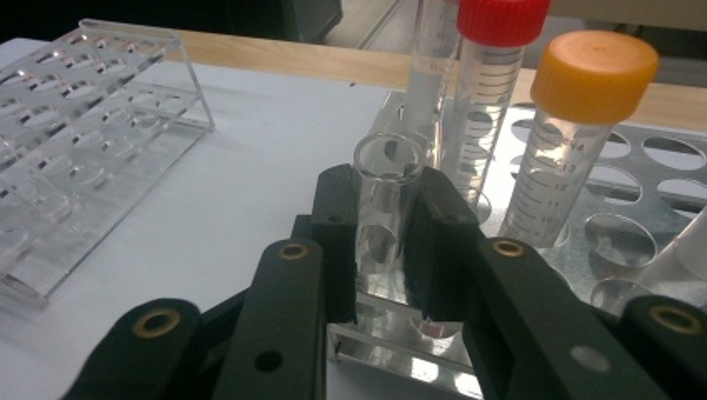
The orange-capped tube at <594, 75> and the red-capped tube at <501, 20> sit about 26 millimeters from each other.
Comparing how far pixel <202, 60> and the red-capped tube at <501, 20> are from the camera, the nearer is the red-capped tube at <501, 20>.
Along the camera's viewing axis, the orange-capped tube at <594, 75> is 69 millimeters out.
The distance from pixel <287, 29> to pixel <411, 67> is 1422 millimeters.
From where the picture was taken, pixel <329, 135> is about 264 millimeters away.
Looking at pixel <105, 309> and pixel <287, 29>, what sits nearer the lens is pixel <105, 309>.
